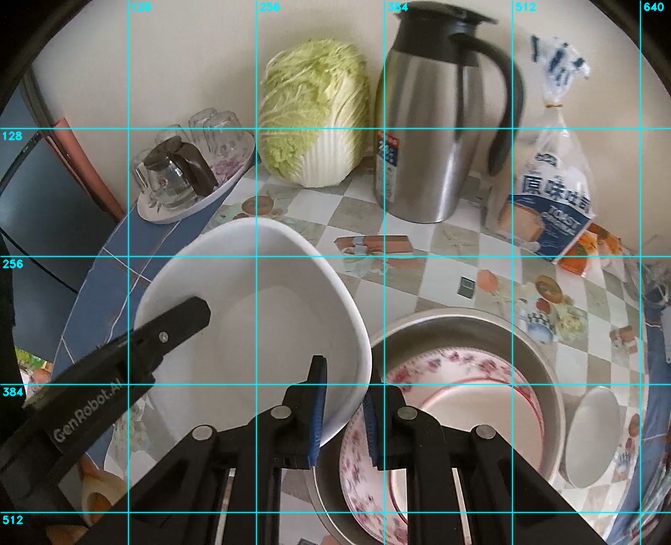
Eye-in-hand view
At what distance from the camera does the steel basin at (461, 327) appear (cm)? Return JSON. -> {"estimate_cm": 20.3}
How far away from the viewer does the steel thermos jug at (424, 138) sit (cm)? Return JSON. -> {"estimate_cm": 21.9}
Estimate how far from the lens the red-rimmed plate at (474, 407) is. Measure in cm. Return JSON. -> {"estimate_cm": 18.8}
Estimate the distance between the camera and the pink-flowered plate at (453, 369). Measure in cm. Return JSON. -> {"estimate_cm": 19.9}
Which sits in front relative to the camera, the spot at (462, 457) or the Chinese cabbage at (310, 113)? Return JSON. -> {"estimate": "spot at (462, 457)"}
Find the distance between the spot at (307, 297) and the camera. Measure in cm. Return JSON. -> {"estimate_cm": 13.5}
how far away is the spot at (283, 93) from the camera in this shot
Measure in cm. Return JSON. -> {"estimate_cm": 20.8}
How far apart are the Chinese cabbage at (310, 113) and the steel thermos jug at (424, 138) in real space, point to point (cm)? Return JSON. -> {"estimate_cm": 12.2}
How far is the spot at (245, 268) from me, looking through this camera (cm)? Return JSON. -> {"estimate_cm": 13.4}
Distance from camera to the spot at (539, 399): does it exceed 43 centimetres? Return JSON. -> {"estimate": false}
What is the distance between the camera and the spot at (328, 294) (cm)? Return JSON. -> {"estimate_cm": 11.7}
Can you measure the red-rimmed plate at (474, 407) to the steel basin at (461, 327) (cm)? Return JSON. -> {"estimate_cm": 7.3}
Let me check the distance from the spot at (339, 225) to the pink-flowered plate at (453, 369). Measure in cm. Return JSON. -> {"estimate_cm": 22.4}
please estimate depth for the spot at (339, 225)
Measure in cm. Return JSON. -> {"estimate_cm": 32.8}
